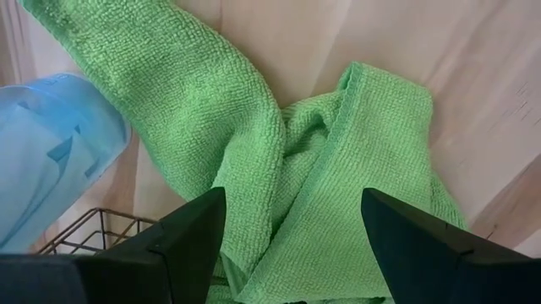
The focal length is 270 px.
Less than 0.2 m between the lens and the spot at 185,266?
yes
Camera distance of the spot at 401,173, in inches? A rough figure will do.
Depth: 5 in.
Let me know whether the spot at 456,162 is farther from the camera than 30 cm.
no
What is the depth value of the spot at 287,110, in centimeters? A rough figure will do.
Looks like 14 cm.
